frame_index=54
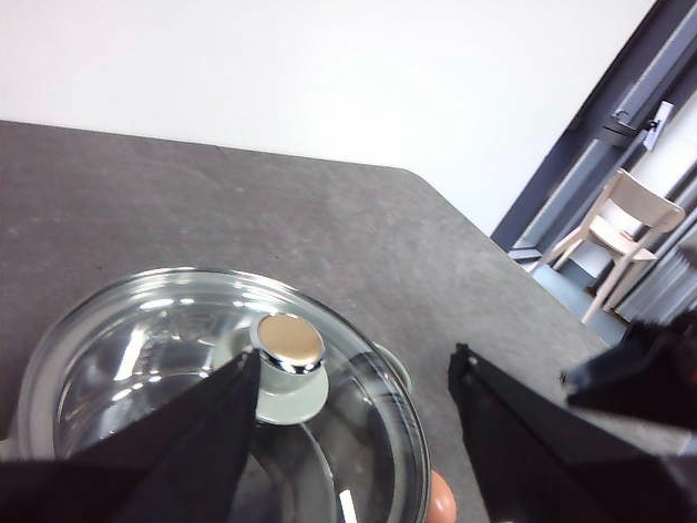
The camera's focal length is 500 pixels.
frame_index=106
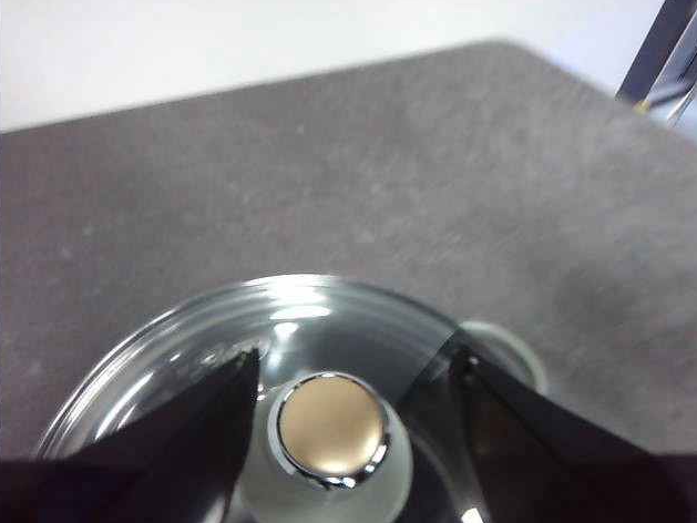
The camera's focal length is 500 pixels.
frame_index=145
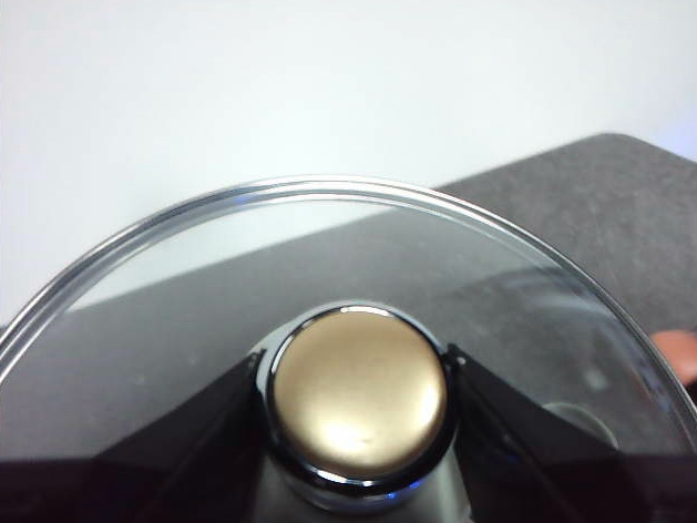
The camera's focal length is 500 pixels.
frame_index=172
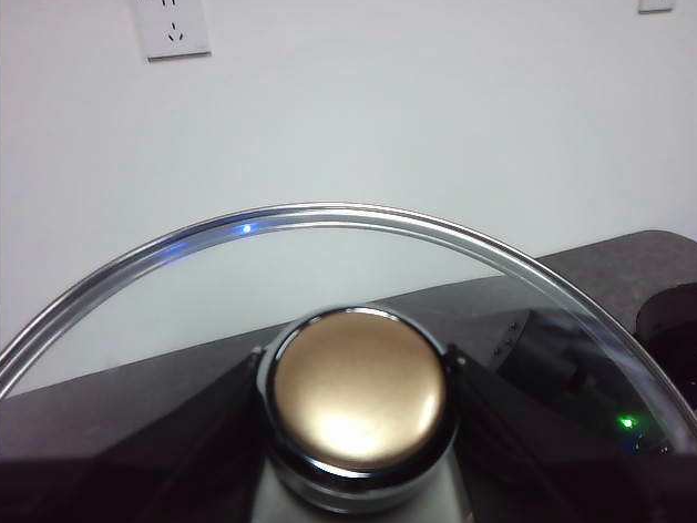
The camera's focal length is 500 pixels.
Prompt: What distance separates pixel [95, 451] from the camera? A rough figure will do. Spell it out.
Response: six hundred fifty-six millimetres

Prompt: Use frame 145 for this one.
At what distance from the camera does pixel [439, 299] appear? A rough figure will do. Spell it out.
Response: six hundred ninety-seven millimetres

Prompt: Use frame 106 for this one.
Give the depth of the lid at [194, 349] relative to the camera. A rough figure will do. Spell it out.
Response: two hundred seventy-five millimetres

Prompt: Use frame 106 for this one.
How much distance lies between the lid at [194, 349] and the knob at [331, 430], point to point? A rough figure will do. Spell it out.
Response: one hundred eighteen millimetres

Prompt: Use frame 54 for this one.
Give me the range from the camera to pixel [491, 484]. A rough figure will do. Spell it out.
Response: one hundred four millimetres

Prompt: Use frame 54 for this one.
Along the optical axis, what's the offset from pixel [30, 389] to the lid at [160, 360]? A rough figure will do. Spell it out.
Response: one hundred millimetres

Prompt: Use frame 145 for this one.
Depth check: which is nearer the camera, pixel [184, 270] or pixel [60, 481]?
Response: pixel [60, 481]

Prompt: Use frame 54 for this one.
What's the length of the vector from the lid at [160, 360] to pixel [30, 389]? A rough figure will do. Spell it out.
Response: one hundred four millimetres

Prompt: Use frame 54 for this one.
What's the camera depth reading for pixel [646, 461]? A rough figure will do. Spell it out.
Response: fifty-eight millimetres

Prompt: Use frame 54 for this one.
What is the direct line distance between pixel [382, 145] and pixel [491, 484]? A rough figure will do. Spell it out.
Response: one thousand sixty-two millimetres

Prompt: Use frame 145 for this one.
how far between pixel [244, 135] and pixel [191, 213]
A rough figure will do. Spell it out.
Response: five hundred seventy-one millimetres

